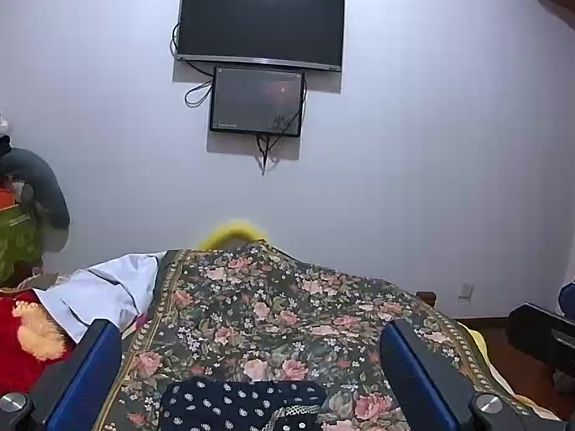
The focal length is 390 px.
1. will need to grip the smaller screen, how wide is it
In m, please.
0.41 m
2. For this photo, is the red plush toy or the white cloth closer to the camera?
The red plush toy
3. i need the depth for the black television
In m, please.
1.54 m
